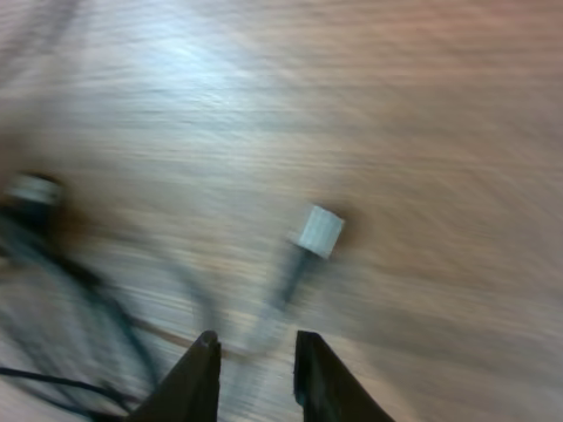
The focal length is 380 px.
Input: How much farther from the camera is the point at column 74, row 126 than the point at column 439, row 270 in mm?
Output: 37 mm
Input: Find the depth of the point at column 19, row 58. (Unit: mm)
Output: 148 mm
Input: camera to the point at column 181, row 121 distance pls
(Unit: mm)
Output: 127 mm
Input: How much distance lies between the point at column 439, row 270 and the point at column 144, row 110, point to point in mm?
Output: 108 mm
